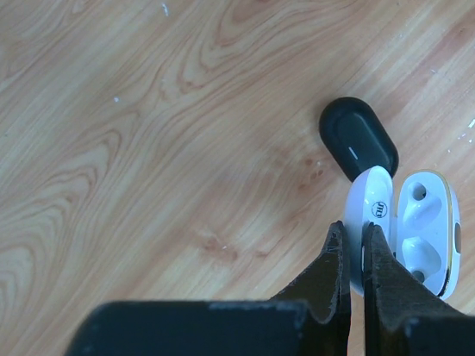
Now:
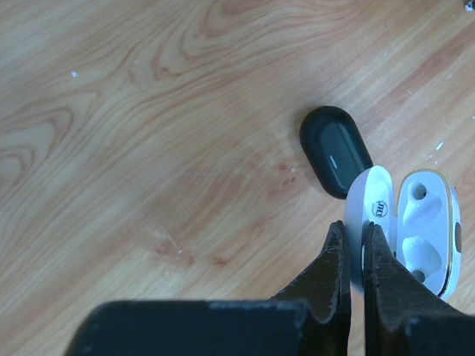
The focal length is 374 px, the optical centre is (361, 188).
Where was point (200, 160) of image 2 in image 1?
[231, 163]
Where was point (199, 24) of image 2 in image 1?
[213, 36]
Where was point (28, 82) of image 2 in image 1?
[83, 111]
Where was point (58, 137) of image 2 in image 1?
[112, 155]
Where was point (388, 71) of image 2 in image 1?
[406, 52]
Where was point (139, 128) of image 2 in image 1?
[175, 139]
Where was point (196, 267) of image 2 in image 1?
[241, 261]
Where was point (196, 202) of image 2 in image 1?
[232, 201]
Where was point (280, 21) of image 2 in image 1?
[288, 20]
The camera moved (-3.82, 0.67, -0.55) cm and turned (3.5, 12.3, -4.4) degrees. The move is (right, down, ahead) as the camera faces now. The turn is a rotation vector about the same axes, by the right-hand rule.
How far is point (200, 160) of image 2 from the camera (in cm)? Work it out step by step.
In image 1: (231, 163)
Lens distortion: small
Without the rotation = (231, 163) rotated by (-3.5, -12.3, 4.4) degrees = (135, 170)
Parallax in x = 135 - 200 = -65 px
Pixels from centre = 135 - 361 = -226 px
Depth = (focal length × move right - pixels from centre × move ahead) / parallax = (374 × (-3.82) - (-226) × (-0.55)) / (-65) = (-1428.68 - 124.3) / (-65) = -1552.98 / (-65) = 23.9 cm
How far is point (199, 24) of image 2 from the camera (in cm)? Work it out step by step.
In image 1: (213, 36)
Lens distortion: small
Without the rotation = (213, 36) rotated by (-3.5, -12.3, 4.4) degrees = (128, 32)
Parallax in x = 128 - 199 = -71 px
Pixels from centre = 128 - 361 = -233 px
Depth = (focal length × move right - pixels from centre × move ahead) / parallax = (374 × (-3.82) - (-233) × (-0.55)) / (-71) = (-1428.68 - 128.15) / (-71) = -1556.83 / (-71) = 21.9 cm
